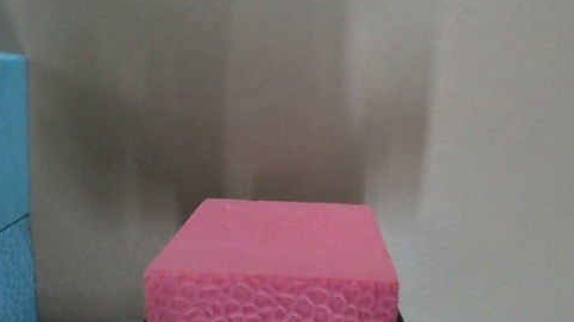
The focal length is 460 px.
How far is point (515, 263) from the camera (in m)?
0.186
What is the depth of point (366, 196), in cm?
17.9
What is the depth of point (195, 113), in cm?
17.1
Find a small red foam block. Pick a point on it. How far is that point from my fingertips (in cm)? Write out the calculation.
Where the fingertips would meet: at (281, 314), depth ~ 16.4 cm
Small red foam block: at (273, 296), depth ~ 10.9 cm
Ahead = object depth - fingertip depth = 10.9 - 16.4 = -5.5 cm
Right of the fingertips ~ 0.2 cm
Down from the fingertips ~ -2.5 cm
Distance = sqrt(ahead**2 + right**2 + down**2) = sqrt((-5.5)**2 + 0.2**2 + (-2.5)**2) = 6.0 cm
